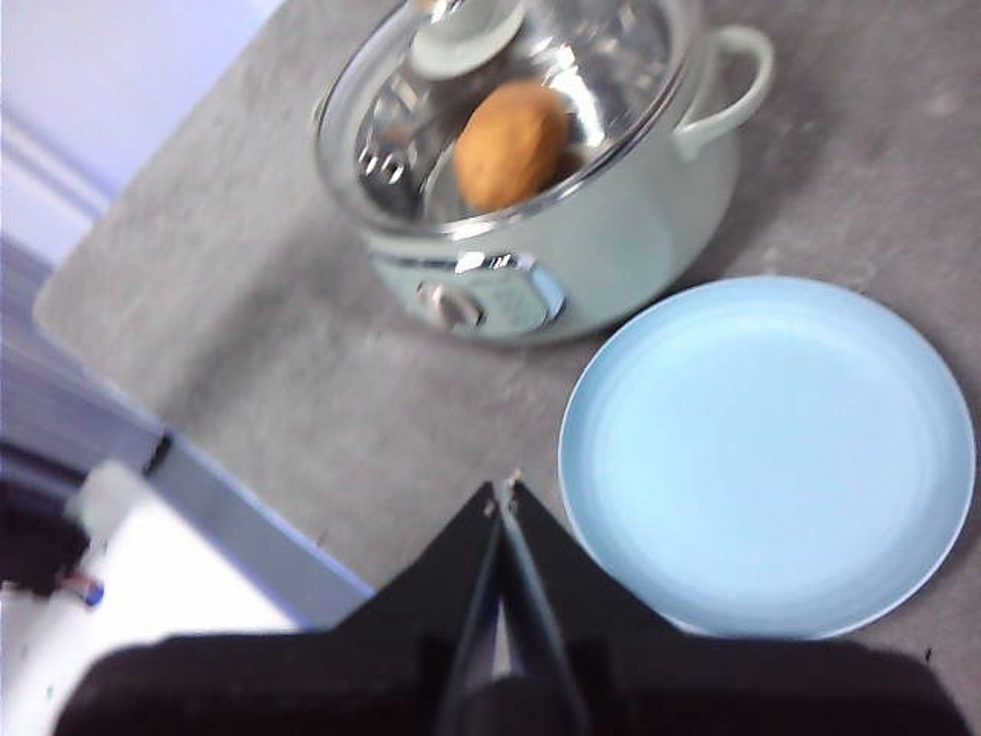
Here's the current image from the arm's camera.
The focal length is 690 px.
Which sideways direction should the gripper take to line up with the light-blue plate @ (767, 451)?

Right.

Which way, left or right, should the orange-brown potato @ (514, 146) be dragged across the image to reach the light-blue plate @ (767, 451)?

Right.

When the orange-brown potato @ (514, 146) is moved to the light-blue plate @ (767, 451), is the motion up or down in the image?

Down.

If we drive the gripper forward 0.095m, do the fingertips go past the point where they'd be even with the light-blue plate @ (767, 451)?

No.

